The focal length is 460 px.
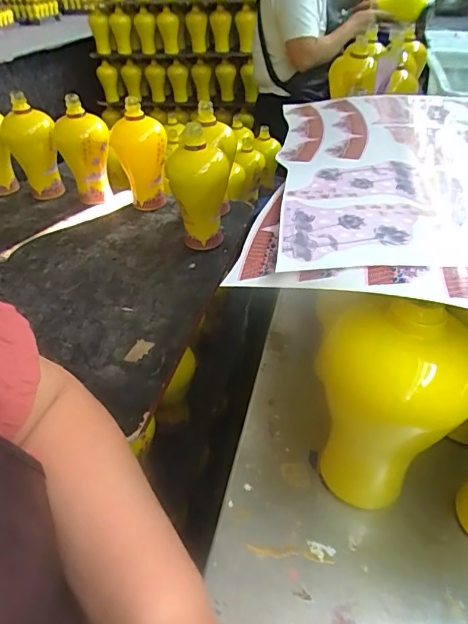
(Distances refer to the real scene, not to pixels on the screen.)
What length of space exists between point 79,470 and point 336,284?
20.1cm

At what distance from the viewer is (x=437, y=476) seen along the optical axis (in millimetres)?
407

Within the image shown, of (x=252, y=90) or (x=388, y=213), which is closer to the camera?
(x=388, y=213)

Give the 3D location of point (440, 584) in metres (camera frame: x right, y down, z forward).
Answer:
(0.154, 0.203, 0.344)

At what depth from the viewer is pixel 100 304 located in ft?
2.393

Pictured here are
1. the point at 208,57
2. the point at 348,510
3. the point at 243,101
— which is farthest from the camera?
the point at 243,101

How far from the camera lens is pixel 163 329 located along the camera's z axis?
0.670 metres

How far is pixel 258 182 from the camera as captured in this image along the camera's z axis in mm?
1330

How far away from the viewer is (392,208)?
34.7 cm

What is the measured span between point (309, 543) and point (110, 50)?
1.881m

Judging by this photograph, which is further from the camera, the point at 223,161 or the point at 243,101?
the point at 243,101

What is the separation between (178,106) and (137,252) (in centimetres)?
116.8

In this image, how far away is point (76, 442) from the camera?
31.0 cm

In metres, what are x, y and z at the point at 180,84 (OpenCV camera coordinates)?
(-0.198, -0.847, 1.711)

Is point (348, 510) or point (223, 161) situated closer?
point (348, 510)

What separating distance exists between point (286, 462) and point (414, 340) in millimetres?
192

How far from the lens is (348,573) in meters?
0.348

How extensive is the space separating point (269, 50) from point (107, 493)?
1131 millimetres

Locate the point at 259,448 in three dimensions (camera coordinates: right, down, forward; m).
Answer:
(0.024, 0.129, 0.435)

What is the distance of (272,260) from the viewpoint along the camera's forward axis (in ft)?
1.095

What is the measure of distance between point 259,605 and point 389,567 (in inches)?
4.12

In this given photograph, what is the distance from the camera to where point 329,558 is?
35.7 centimetres

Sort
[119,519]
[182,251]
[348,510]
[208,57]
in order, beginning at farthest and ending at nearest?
[208,57] > [182,251] > [348,510] > [119,519]
